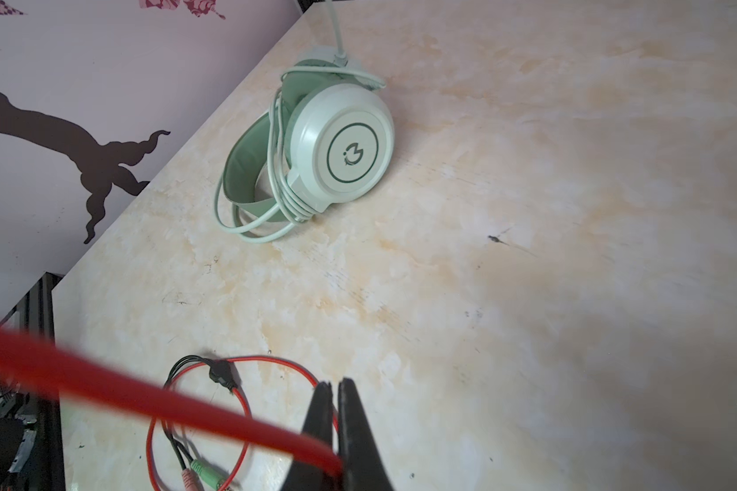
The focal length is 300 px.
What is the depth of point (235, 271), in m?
0.332
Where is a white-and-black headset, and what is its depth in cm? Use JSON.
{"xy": [325, 128], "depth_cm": 23.6}
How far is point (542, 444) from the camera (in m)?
0.163
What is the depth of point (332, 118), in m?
0.235
